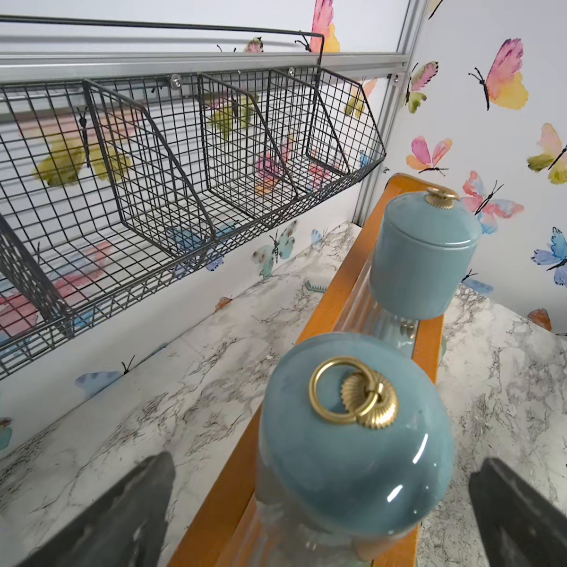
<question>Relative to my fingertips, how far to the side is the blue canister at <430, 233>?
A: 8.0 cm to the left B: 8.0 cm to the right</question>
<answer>B: 8.0 cm to the right</answer>
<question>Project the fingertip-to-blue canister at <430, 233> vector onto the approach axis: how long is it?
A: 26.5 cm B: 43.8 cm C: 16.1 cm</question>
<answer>C: 16.1 cm</answer>
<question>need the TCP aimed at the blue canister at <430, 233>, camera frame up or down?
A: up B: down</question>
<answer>A: up</answer>
